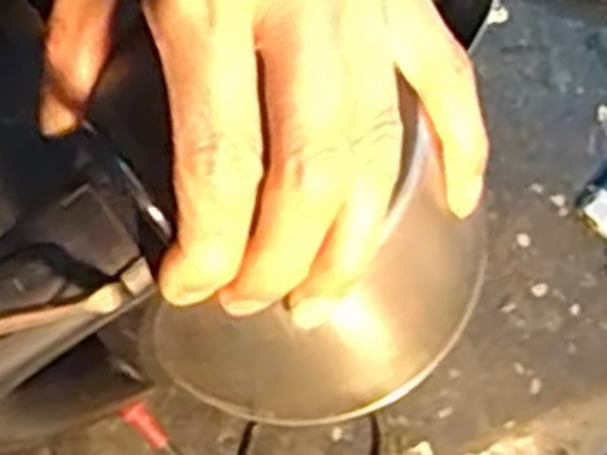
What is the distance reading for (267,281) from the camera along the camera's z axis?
0.859 feet

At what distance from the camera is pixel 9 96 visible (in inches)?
20.32

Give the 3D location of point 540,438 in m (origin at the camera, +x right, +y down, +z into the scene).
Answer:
(0.108, 0.096, 0.474)

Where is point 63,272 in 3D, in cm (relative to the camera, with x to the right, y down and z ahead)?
(-6.3, 1.2, 28.1)

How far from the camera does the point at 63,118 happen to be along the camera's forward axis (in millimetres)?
306

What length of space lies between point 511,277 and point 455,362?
0.047 m

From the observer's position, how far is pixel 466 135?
0.297m

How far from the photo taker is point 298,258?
0.258 m

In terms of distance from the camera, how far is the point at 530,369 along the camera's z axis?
1.569 ft

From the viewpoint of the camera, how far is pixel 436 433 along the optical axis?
475mm

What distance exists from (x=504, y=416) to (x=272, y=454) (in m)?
0.107

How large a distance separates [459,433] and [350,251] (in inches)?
9.06

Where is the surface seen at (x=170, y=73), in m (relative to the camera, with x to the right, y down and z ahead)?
(-0.030, -0.035, 0.243)

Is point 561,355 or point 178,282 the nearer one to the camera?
point 178,282

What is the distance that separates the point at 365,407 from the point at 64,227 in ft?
0.732

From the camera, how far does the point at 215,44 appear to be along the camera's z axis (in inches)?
9.34

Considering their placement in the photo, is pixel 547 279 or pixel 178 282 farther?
pixel 547 279

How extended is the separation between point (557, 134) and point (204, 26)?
11.55 inches

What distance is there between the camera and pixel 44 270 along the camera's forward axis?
28.1 centimetres

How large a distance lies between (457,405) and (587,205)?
111 mm

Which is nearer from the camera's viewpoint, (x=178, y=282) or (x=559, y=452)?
(x=178, y=282)
